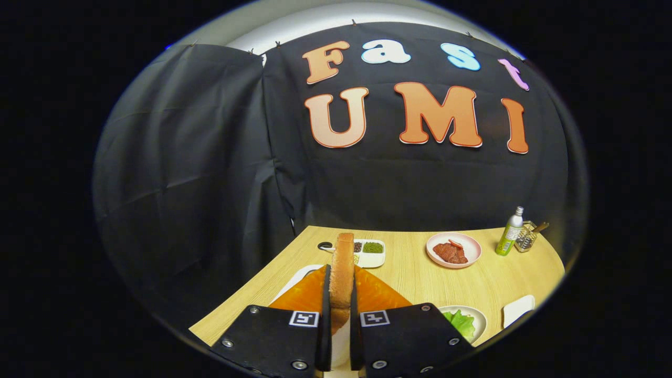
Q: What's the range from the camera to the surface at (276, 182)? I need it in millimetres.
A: Around 930 mm
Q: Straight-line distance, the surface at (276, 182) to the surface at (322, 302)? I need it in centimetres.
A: Around 92.9 cm
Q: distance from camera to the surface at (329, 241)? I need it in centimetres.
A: Around 65.5 cm
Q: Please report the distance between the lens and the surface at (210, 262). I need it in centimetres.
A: Around 57.0 cm
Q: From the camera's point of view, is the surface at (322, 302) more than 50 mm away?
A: Yes
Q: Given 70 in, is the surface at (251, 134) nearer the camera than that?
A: Yes
